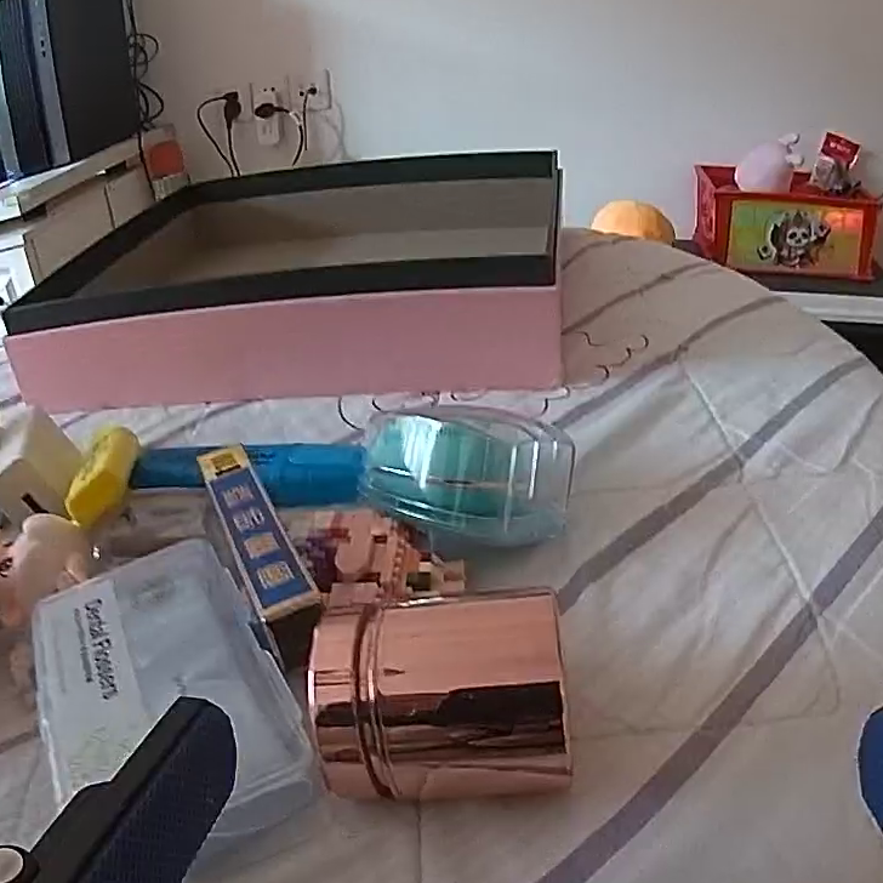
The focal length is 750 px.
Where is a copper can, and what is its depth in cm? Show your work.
Position in the image: (437, 696)
Edges: (309, 710), (563, 688)
Apparent span = sqrt((563 - 309)^2 + (710 - 688)^2) = 255 px
Actual span ≈ 5.2 cm
Depth = focal length * actual span / apparent span = 750 * 5.2 / 255 = 15.3 cm
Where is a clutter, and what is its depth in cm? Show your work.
Position in the image: (484, 478)
Edges: (364, 479), (571, 479)
Apparent span = 571 - 364 = 207 px
Actual span ≈ 6.5 cm
Depth = focal length * actual span / apparent span = 750 * 6.5 / 207 = 23.6 cm
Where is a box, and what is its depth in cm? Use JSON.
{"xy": [808, 232], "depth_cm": 125.6}
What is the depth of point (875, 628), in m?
0.197
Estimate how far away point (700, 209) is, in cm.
139.3
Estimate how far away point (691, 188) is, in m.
1.426
